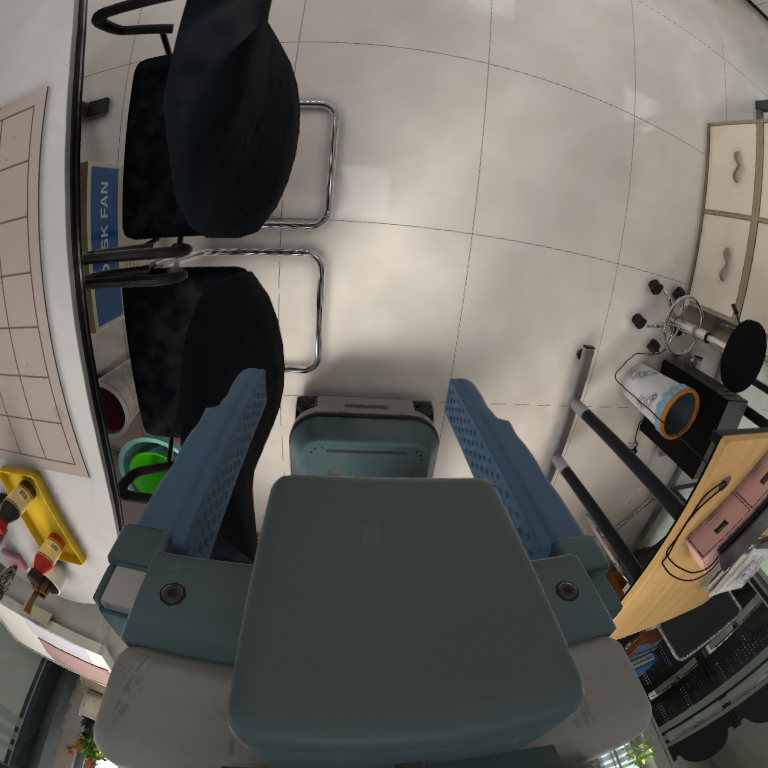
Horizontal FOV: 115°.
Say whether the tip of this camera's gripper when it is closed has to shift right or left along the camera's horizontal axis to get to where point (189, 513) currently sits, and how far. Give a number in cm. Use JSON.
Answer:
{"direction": "left", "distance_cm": 3.4}

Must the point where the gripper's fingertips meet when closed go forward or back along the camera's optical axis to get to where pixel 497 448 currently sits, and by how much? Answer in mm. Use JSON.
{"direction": "back", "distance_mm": 50}

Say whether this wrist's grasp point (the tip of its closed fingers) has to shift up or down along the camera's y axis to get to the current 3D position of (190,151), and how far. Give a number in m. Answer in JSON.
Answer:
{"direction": "up", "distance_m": 0.134}

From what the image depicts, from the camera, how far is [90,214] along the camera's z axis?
63.9cm

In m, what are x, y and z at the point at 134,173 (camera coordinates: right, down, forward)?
(-0.497, -0.419, 0.565)

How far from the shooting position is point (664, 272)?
1.219 m

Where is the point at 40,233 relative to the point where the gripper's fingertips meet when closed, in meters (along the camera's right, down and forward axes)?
(-0.445, -0.203, 0.165)

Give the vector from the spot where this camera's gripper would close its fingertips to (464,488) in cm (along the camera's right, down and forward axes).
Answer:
(2.3, 1.1, -11.9)

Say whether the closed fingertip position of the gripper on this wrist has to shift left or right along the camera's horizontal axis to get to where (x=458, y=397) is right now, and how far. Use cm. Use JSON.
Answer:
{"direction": "right", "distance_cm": 4.2}

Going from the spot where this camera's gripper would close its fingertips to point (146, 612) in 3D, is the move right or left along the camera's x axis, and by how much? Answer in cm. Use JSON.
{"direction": "left", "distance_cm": 2.5}

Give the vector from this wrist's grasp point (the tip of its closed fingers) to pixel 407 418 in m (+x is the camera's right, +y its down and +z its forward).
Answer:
(0.085, 0.104, 1.014)

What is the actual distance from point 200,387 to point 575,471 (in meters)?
1.698

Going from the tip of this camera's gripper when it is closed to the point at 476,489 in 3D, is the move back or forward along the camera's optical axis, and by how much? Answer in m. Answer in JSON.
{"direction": "back", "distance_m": 0.119}

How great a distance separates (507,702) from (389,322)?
1235 millimetres

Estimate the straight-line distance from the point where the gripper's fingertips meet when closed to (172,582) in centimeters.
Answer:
12.4

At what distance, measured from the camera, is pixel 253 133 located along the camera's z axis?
34.5 centimetres

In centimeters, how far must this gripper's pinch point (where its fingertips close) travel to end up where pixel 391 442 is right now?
97.5

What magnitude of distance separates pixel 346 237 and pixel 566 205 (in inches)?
29.70

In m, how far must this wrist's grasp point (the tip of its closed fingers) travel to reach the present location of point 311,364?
1.114

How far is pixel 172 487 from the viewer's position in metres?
0.085
